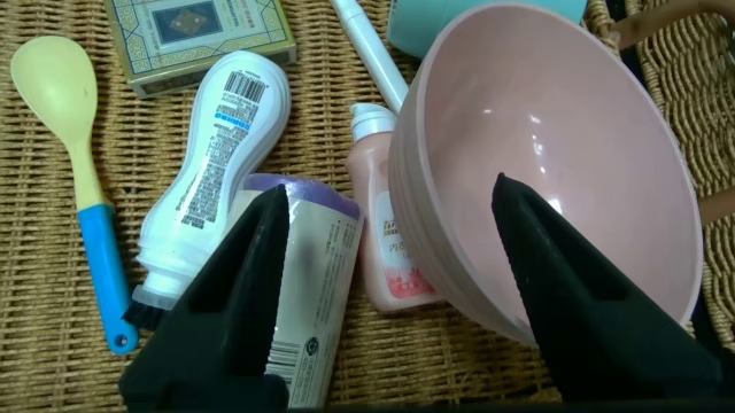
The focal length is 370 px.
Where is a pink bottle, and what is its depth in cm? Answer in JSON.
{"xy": [399, 290], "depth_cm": 18.6}
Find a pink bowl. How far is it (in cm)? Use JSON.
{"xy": [530, 108], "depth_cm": 19.6}
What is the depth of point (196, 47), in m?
0.213
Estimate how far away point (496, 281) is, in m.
0.177
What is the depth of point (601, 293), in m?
0.085
